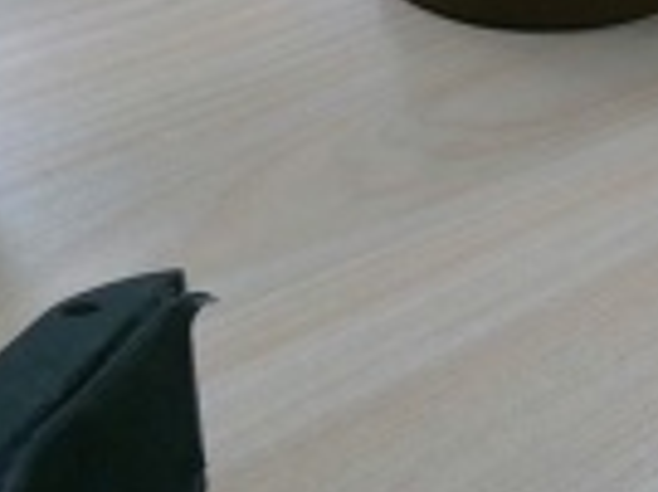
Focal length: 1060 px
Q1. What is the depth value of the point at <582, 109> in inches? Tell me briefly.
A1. Estimated at 10.1 inches.

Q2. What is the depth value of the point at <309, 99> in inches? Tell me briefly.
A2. Estimated at 10.8 inches.

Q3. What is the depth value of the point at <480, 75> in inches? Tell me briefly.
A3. Estimated at 10.8 inches.

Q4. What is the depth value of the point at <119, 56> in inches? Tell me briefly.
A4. Estimated at 11.8 inches.

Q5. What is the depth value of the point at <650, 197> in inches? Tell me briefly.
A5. Estimated at 9.0 inches.

